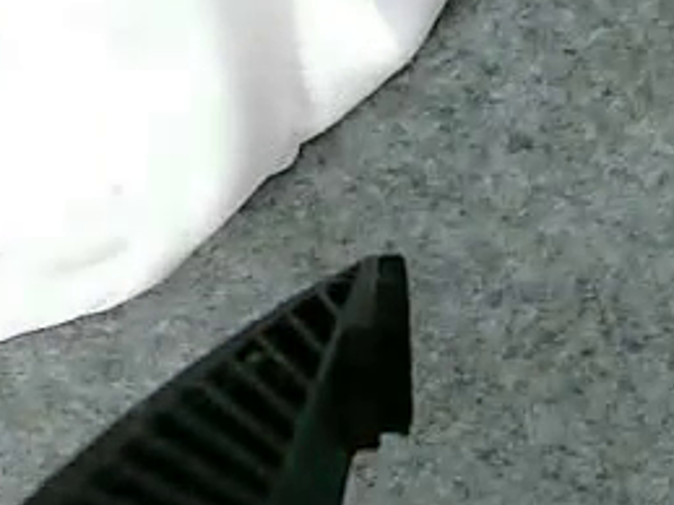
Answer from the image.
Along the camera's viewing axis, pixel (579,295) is 22.5 cm out.
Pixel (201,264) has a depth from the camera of 22.7 cm.
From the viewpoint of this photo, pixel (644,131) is 20.2 cm away.
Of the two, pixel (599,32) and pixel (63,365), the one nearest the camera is pixel (599,32).
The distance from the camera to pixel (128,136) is 19.7 cm.
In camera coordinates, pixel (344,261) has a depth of 22.3 cm.
